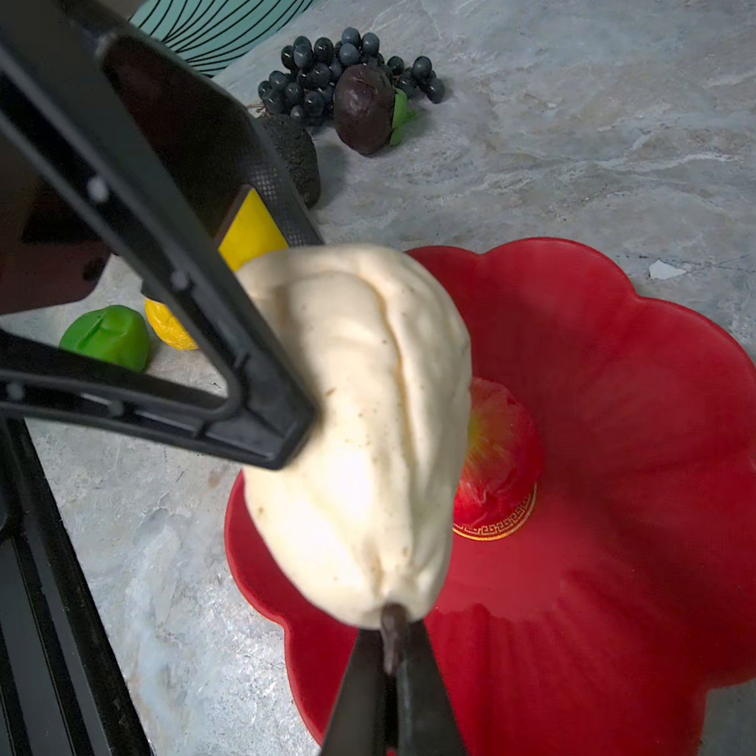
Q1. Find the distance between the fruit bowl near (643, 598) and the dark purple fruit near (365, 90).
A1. That's roughly 38.1 centimetres.

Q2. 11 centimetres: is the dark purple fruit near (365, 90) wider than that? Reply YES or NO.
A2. NO

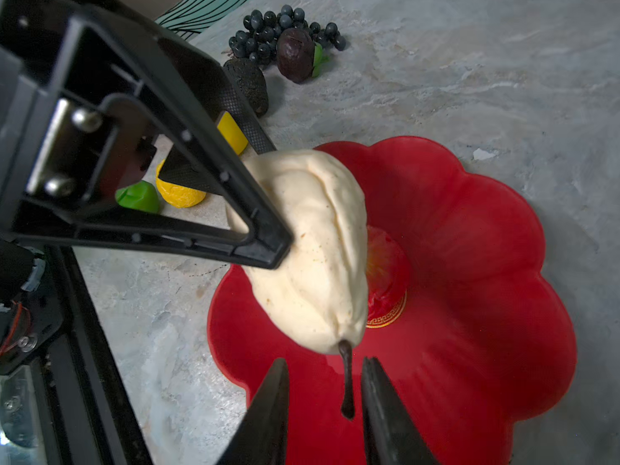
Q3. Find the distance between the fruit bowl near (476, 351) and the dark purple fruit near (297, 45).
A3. That's roughly 37.4 centimetres.

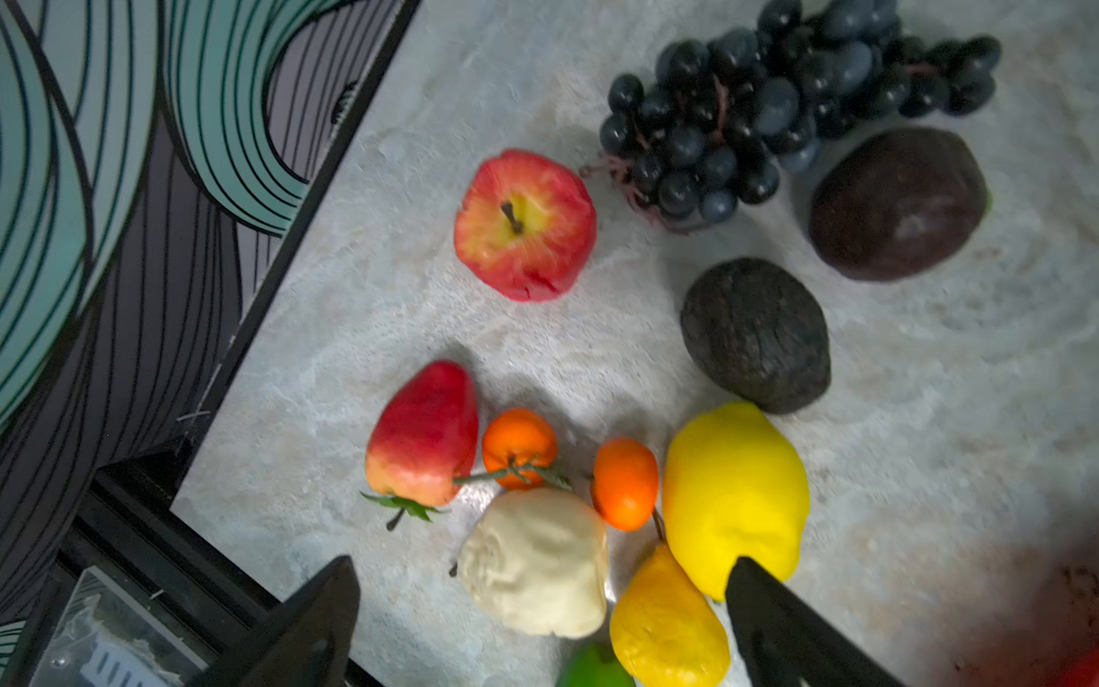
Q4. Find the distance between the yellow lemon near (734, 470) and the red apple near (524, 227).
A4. That's roughly 13.7 centimetres.

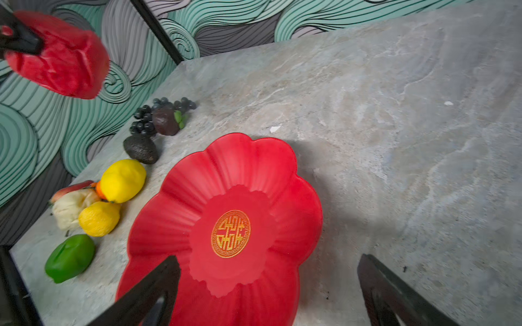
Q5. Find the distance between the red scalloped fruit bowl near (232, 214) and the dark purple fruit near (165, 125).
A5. That's roughly 27.8 centimetres.

